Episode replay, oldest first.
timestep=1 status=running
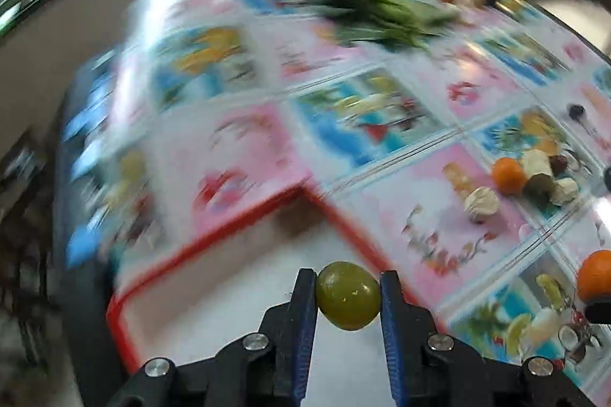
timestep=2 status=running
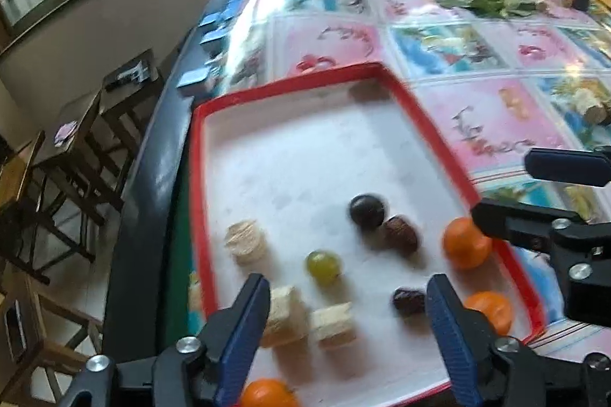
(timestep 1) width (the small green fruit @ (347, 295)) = 2.5 cm
